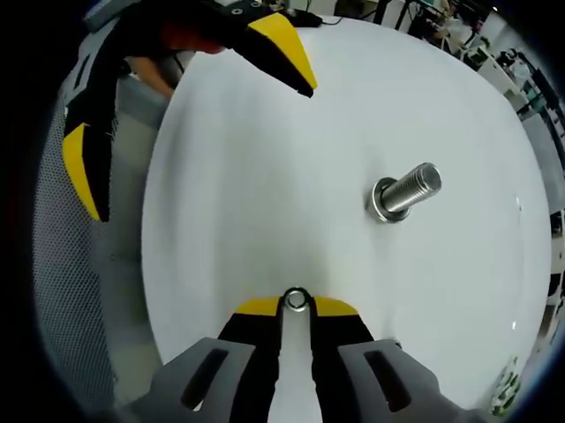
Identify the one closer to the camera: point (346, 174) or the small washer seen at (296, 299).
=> Comparing how far point (346, 174) and the small washer seen at (296, 299) are from the camera, the nearer is the small washer seen at (296, 299).
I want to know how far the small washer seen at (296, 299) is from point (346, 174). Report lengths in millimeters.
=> The straight-line distance between the small washer seen at (296, 299) and point (346, 174) is 105 millimeters.
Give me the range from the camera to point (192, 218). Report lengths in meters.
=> Looking through the camera, point (192, 218) is about 0.145 meters away.
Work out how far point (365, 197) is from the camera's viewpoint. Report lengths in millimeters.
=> Point (365, 197) has a depth from the camera of 144 millimeters.
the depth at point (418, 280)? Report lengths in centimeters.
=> The estimated depth of point (418, 280) from the camera is 12.9 centimeters.
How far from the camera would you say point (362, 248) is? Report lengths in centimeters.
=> Point (362, 248) lies at roughly 13.6 centimeters from the camera.
